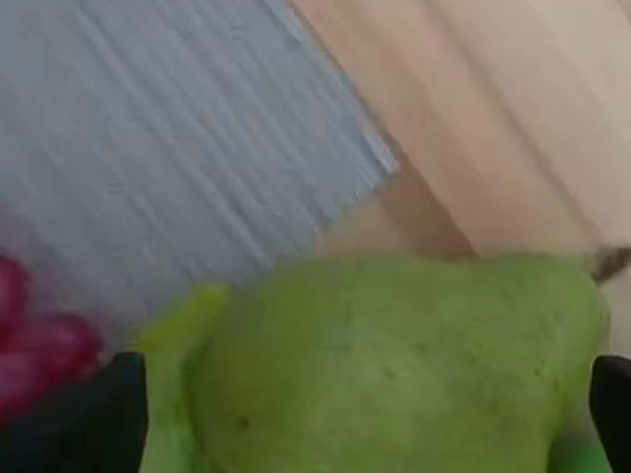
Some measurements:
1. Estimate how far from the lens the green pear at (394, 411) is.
The green pear at (394, 411) sits about 4.7 in away.
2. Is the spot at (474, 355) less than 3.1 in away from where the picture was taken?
no
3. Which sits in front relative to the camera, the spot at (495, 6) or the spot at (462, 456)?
The nearer one is the spot at (462, 456).
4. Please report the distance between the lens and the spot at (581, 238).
It's roughly 6.7 in from the lens.
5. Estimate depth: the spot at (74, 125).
6.8 in from the camera.
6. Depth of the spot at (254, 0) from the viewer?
The depth is 6.6 in.
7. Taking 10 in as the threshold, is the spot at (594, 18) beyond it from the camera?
no
